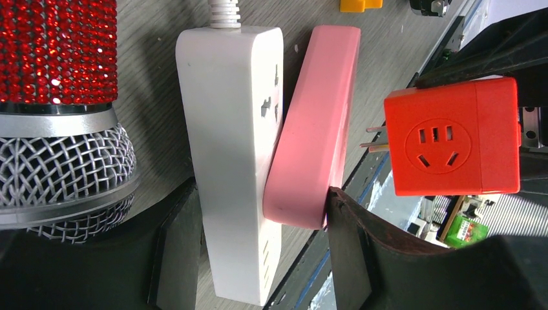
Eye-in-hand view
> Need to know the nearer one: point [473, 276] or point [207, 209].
Point [473, 276].
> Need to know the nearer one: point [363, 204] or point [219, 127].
Point [219, 127].
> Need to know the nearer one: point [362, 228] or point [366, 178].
Point [362, 228].
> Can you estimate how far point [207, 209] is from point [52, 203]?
7.3 cm.
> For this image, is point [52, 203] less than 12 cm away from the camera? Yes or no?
Yes.
